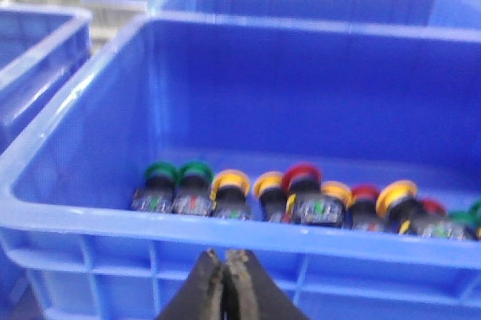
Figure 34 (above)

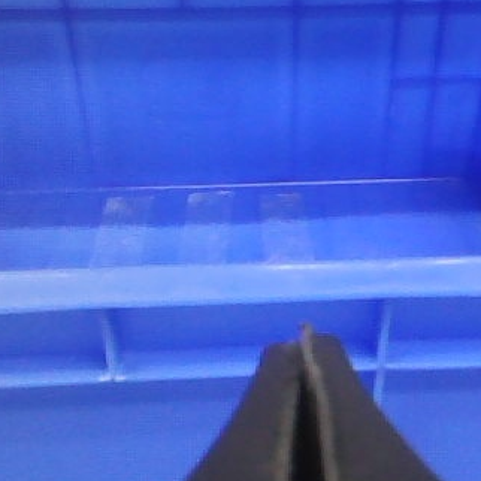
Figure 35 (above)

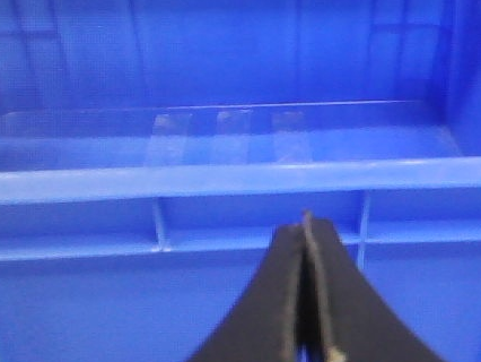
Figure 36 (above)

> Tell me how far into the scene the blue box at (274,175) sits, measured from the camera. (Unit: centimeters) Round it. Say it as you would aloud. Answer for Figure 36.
Eighteen centimetres
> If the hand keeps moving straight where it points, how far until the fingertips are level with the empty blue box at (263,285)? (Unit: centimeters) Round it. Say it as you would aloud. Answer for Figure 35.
Six centimetres
